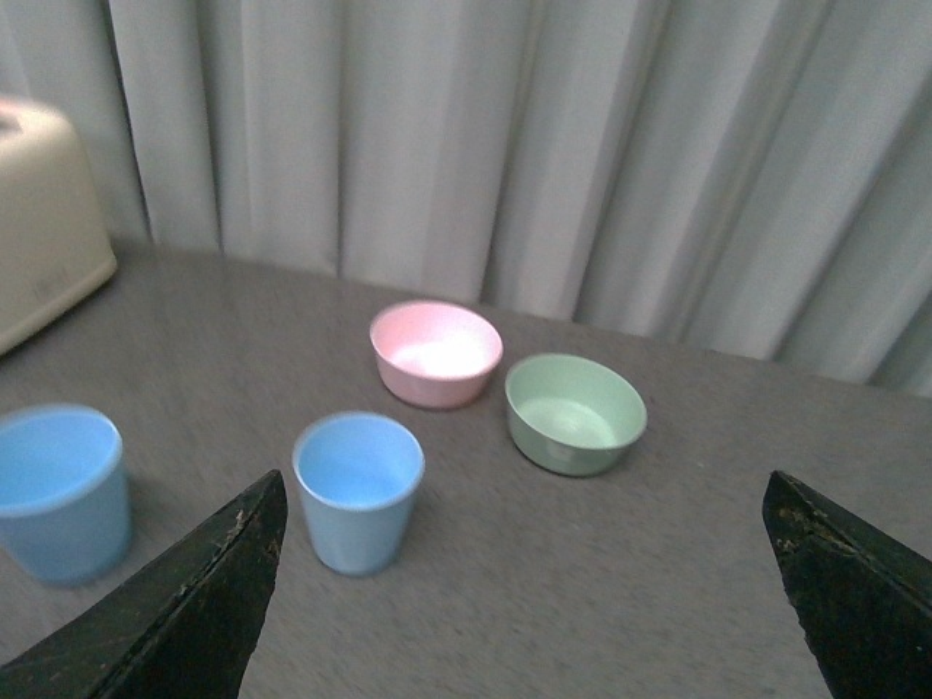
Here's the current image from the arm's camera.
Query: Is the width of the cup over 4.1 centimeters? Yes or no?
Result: Yes
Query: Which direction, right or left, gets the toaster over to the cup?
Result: Right
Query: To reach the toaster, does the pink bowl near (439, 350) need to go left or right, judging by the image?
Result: Left
